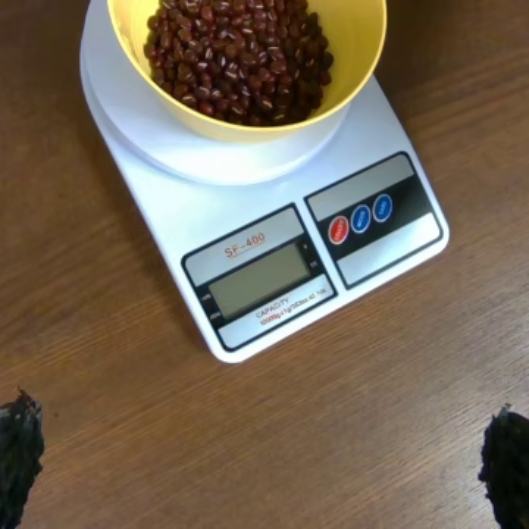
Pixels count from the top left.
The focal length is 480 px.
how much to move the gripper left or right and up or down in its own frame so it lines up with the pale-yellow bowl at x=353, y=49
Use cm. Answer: 4.0 centimetres right, 6.5 centimetres up.
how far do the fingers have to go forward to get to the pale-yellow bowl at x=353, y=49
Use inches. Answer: 7.2 inches.
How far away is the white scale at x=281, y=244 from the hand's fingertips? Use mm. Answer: 165 millimetres.
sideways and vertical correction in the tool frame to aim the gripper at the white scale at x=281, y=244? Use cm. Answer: 0.6 centimetres right, 3.0 centimetres down.
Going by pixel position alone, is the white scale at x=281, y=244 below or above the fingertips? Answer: Above.
